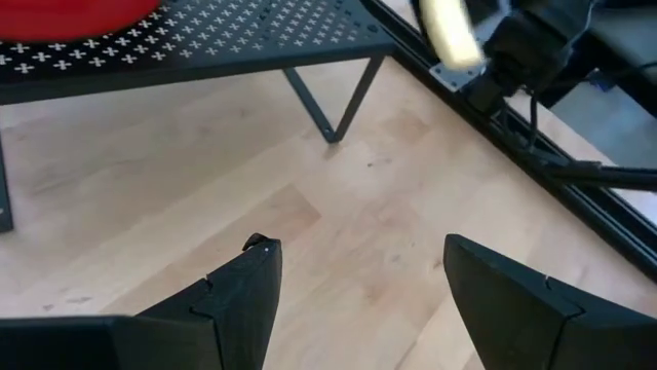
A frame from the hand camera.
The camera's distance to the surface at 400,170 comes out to 39.7 cm.
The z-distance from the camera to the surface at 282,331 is 26.8 cm.
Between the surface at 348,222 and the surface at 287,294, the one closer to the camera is the surface at 287,294.
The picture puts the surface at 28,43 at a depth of 17.8 cm.
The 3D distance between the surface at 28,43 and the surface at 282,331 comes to 24.7 cm.
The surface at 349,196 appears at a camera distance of 35.6 cm.
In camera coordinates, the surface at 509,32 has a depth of 40.6 cm.
